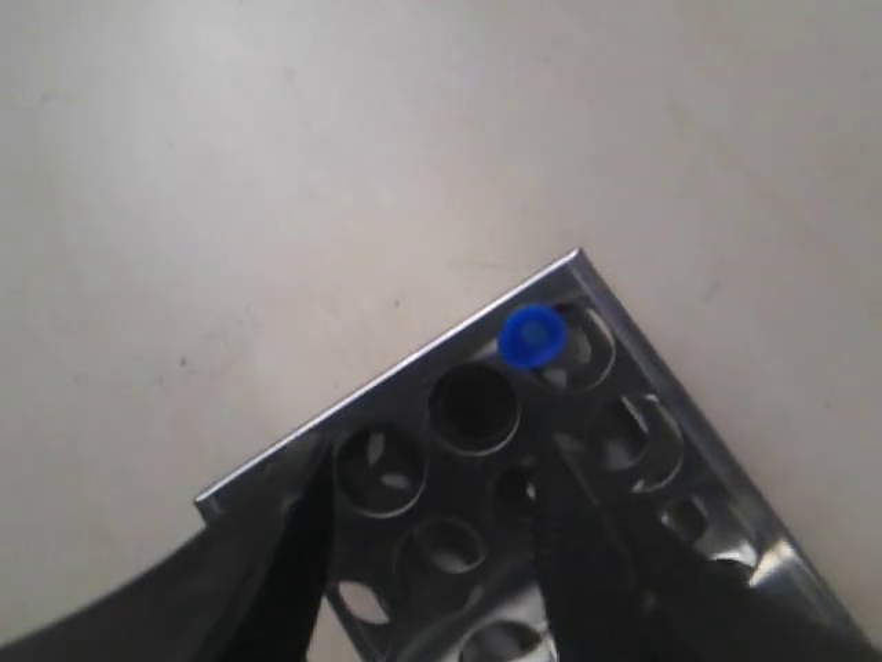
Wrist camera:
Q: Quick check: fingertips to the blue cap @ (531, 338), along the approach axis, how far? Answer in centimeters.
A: Approximately 4.4 cm.
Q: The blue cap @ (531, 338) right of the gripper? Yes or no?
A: Yes.
